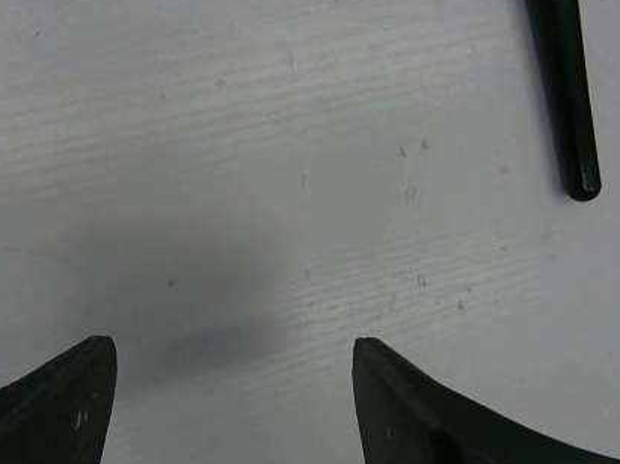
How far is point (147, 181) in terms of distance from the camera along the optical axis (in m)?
0.180

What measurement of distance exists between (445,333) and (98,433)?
0.127 meters

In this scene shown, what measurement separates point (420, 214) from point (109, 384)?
0.116 m

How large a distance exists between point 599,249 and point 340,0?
127 mm

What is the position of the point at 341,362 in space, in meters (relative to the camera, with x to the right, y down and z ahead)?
(0.011, 0.045, 0.203)

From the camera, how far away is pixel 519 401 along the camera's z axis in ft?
0.730

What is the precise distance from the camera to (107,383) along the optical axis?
0.454 ft

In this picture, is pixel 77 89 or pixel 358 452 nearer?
pixel 77 89

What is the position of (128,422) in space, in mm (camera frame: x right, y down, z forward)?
(-60, 63, 187)

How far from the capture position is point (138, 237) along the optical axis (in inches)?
7.12

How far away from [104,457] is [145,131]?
4.23 inches

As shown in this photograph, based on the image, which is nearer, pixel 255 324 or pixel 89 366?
pixel 89 366

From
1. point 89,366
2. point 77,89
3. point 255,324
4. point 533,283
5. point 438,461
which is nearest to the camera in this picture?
point 438,461

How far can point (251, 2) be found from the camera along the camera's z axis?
0.597 feet

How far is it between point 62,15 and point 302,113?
76 mm

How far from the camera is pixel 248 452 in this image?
0.651 ft

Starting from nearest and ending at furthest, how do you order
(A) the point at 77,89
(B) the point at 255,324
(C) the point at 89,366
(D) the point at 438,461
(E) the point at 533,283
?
(D) the point at 438,461
(C) the point at 89,366
(A) the point at 77,89
(B) the point at 255,324
(E) the point at 533,283

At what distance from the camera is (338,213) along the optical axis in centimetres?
19.6

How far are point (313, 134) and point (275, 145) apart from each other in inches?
0.50

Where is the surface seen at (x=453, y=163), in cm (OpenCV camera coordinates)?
(4.7, -2.2, 20.4)

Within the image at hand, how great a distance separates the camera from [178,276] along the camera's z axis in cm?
18.5

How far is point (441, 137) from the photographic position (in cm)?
20.2

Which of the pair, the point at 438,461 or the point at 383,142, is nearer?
the point at 438,461
